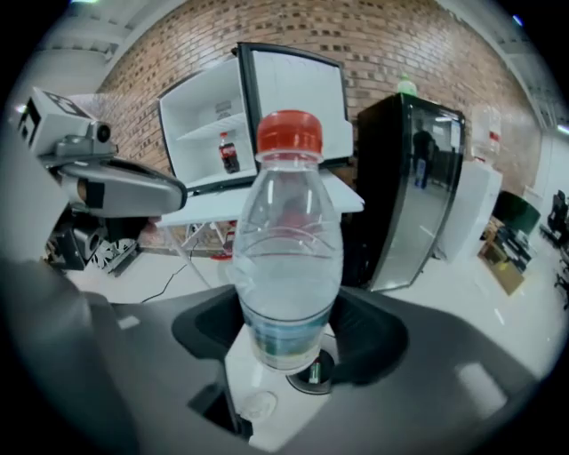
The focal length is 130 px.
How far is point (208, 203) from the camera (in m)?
0.405
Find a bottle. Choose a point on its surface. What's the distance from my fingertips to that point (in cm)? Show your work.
Where the fingertips would meet: at (277, 285), depth ≈ 10.7 cm
Bottle: at (287, 245), depth ≈ 5.6 cm
Forward = object depth - fingertip depth = 5.6 - 10.7 = -5.1 cm
Right of the fingertips ≈ 0.8 cm
Down from the fingertips ≈ -4.3 cm
Distance = √(forward² + right² + down²) = √((-5.1)² + 0.8² + (-4.3)²) = 6.7 cm
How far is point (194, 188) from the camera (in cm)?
49.6
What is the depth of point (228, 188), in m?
0.506
